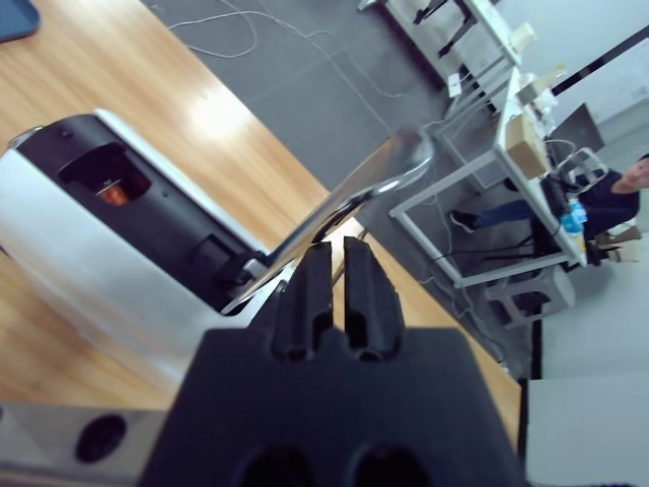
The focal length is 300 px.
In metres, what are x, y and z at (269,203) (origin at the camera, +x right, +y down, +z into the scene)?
(-0.107, -0.091, 0.504)

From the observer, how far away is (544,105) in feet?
6.566

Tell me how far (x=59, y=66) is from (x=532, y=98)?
7.492 feet

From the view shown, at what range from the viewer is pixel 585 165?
1.611 metres

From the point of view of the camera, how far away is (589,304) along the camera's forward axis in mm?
2354

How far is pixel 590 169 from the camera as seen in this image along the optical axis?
1.637 metres

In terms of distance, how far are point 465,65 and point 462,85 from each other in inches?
18.31

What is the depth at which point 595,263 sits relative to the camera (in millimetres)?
2183

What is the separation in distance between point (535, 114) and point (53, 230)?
2.605 m

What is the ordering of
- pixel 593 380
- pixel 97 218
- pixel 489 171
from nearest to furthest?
pixel 97 218, pixel 593 380, pixel 489 171

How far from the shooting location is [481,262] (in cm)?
241.2

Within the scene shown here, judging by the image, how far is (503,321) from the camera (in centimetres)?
234.2

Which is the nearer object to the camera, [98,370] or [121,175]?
[121,175]

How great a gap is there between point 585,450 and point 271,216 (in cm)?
208.0

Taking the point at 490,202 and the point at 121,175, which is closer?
the point at 121,175

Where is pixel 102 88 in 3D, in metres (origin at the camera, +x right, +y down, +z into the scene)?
(-0.315, -0.231, 0.405)

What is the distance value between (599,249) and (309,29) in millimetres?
2658

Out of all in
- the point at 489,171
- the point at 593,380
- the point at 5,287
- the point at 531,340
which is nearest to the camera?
the point at 5,287

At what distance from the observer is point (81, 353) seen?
11.93 inches

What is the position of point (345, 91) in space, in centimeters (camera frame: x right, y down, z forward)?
(8.7, -117.1, 212.6)

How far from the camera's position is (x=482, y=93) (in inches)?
125.56

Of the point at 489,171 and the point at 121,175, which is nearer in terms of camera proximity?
the point at 121,175

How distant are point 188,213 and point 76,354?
0.768 feet
